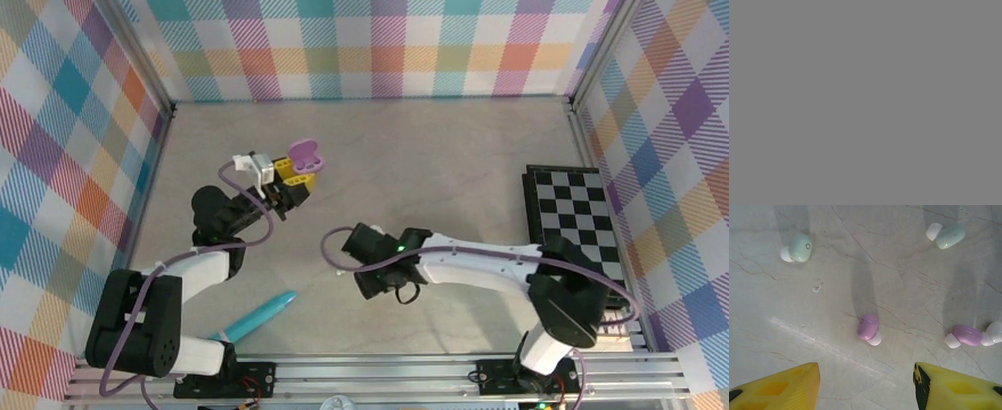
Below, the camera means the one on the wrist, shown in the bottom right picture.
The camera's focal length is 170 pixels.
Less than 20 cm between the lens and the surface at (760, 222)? yes
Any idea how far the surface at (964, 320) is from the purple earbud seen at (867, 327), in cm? The distance is about 8.4 cm.
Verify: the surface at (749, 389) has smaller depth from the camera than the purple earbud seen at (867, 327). yes
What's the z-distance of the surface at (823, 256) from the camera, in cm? I'd estimate 14.0 cm.
